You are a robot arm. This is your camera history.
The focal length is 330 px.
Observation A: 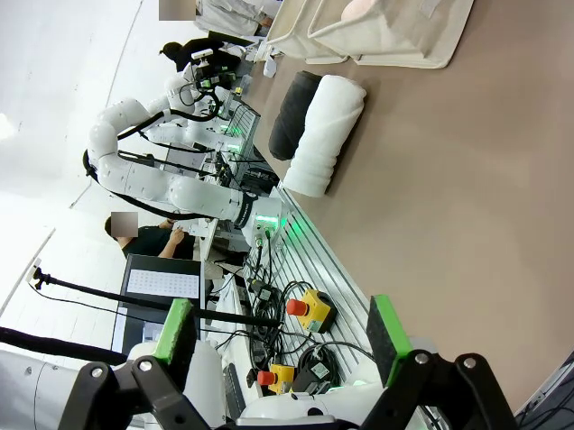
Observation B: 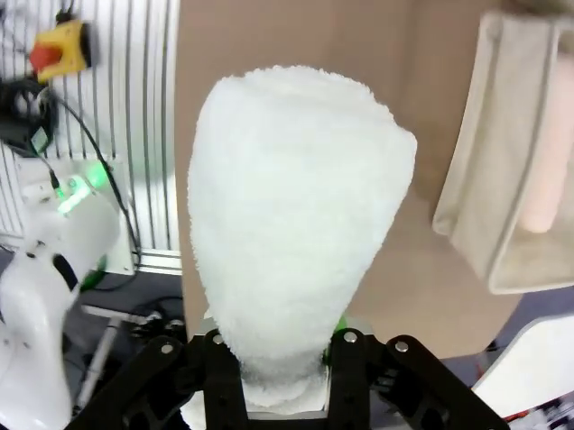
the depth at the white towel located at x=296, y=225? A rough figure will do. roughly 84 mm
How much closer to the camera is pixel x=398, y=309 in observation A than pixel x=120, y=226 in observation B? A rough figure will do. 160 mm
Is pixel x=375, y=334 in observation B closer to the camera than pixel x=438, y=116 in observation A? no
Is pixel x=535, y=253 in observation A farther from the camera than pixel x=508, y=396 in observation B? no
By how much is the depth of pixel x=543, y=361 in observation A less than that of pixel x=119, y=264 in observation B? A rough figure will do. 374 mm
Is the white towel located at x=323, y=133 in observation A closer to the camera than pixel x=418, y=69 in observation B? no
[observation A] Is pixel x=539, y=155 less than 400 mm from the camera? yes
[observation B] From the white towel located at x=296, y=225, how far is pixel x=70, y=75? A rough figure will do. roughly 526 mm
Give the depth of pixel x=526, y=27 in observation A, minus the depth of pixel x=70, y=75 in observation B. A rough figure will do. -158 mm
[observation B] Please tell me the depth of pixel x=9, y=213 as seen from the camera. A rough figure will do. roughly 501 mm
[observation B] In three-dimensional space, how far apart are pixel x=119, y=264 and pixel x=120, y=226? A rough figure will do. roughly 87 mm
